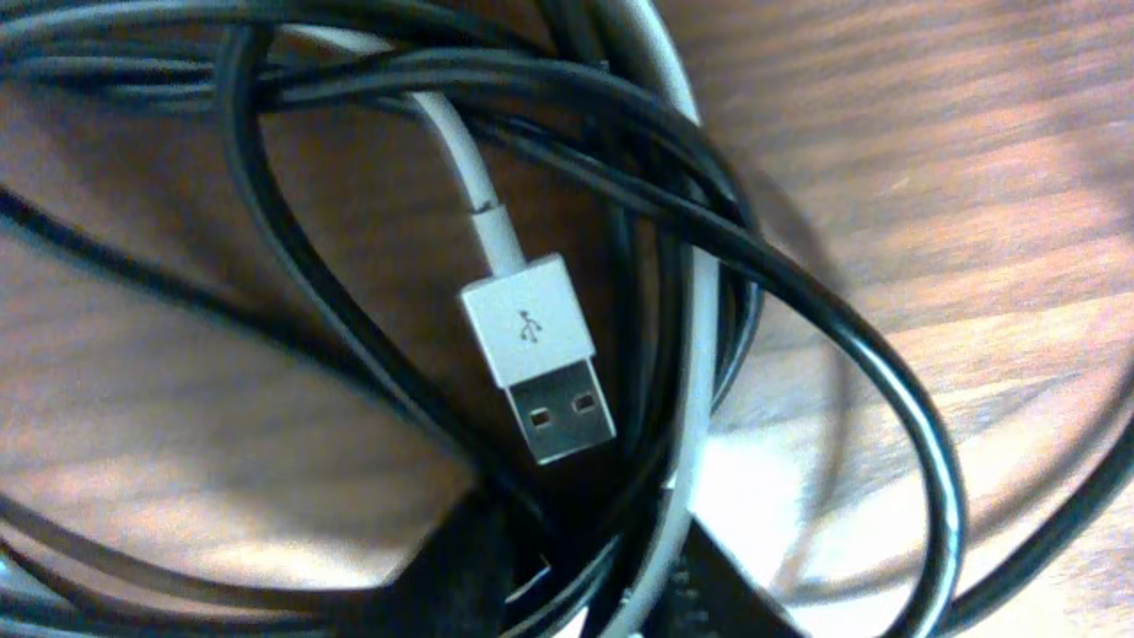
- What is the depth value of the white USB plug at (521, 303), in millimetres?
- I'd estimate 73 millimetres.
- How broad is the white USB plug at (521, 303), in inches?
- About 0.5 inches across.
